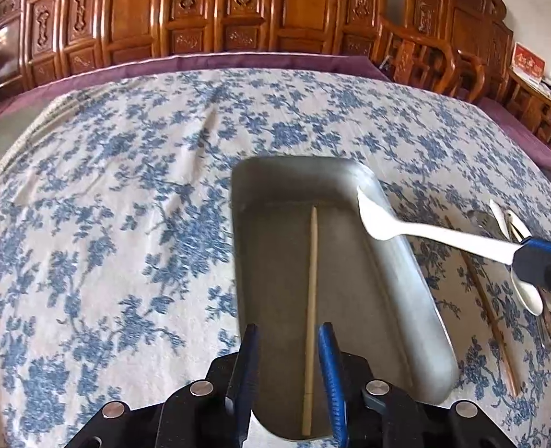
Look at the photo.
Question: What distance separates the point at 266,378 from the camera? I need it in centimeters. A rough figure will do. Return JSON.
Answer: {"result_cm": 17}

Question: Quick one: the pale chopstick at 311,312 or the grey metal tray at 423,287, which is farther out from the camera? Return JSON.
Answer: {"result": "pale chopstick"}

Question: The fork at 411,229 — depth? I need it in centimeters. A rough figure will do. Return JSON.
Answer: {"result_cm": 15}

